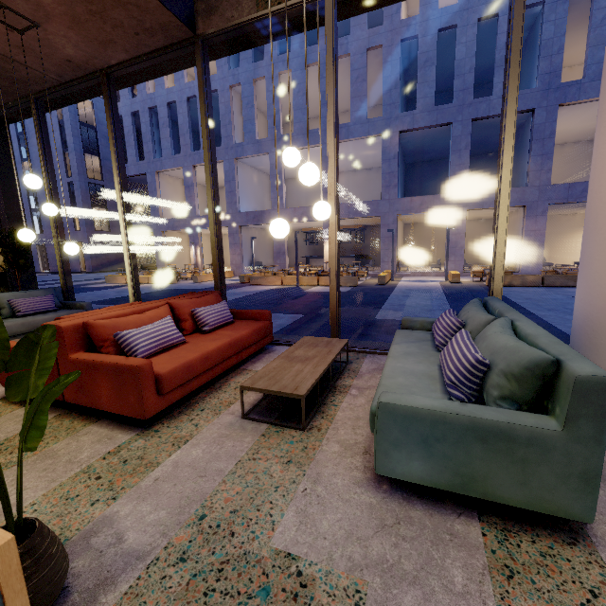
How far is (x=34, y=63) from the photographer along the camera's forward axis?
16.2 feet

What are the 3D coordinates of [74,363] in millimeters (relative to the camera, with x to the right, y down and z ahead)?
(-2067, 543, 2738)

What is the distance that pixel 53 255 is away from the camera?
38.3m

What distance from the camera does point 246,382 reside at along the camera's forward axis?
106 inches

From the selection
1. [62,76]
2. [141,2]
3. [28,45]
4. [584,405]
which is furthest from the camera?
[62,76]

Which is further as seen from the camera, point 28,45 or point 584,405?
point 28,45

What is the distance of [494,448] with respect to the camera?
1.56 metres

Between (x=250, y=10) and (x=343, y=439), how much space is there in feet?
17.6

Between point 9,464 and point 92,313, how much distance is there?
1461 millimetres

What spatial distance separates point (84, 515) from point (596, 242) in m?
3.94

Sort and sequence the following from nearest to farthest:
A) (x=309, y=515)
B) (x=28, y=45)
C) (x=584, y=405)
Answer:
(x=584, y=405), (x=309, y=515), (x=28, y=45)

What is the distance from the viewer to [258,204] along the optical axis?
1056 inches

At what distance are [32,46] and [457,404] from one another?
7.20 metres

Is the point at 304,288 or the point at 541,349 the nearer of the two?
the point at 541,349

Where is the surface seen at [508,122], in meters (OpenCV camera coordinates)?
(2.22, -1.95, 3.27)

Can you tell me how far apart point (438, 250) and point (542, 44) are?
1382cm

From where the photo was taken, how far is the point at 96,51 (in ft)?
15.4

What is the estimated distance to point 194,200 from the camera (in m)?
25.1

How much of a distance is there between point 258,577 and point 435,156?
1119 inches

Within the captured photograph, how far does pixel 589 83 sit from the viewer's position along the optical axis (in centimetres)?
1530

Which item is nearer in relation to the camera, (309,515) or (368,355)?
(309,515)

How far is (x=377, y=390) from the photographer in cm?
217

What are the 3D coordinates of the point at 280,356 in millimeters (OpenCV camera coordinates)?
(-245, 589, 3336)
